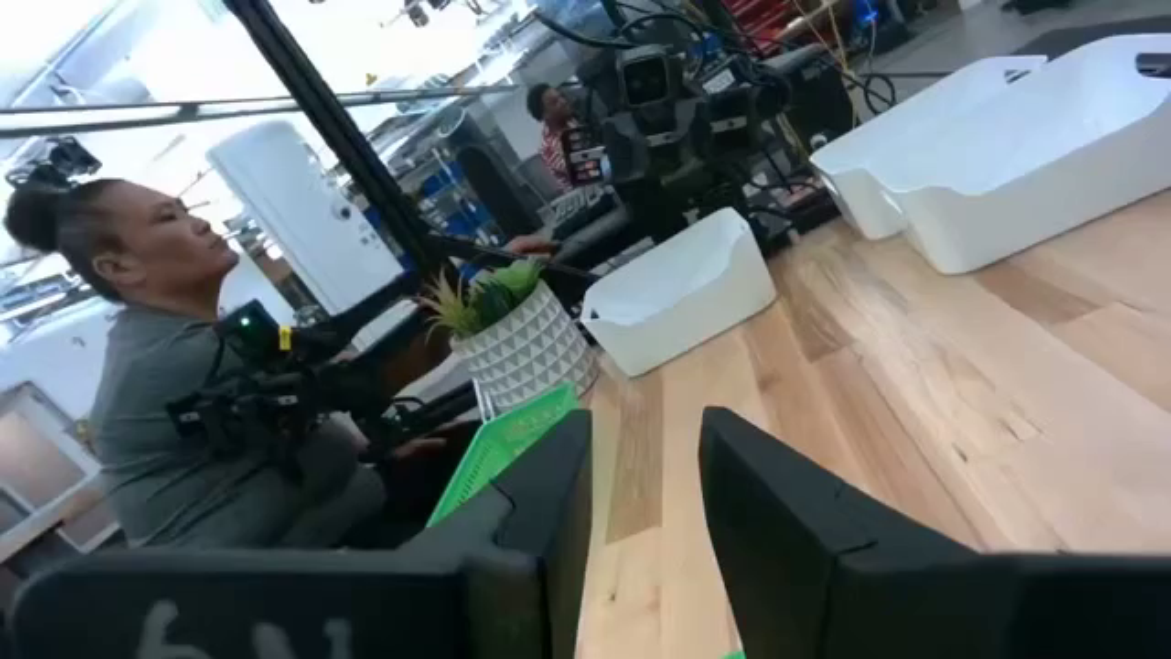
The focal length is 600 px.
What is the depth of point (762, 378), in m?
0.485
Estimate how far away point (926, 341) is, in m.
0.399
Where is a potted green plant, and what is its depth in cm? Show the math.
Position in the image: (518, 341)
Opposite edges: (466, 363), (560, 305)
Span in the image = √((560 - 466)² + (363 - 305)²) = 110 px
Actual span ≈ 12.7 cm
Depth = focal length · actual span / span in the image = 600 · 12.7 / 110 = 69.3 cm
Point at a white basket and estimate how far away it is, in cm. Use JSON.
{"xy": [961, 92], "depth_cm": 64.5}
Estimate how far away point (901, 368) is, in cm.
39.2
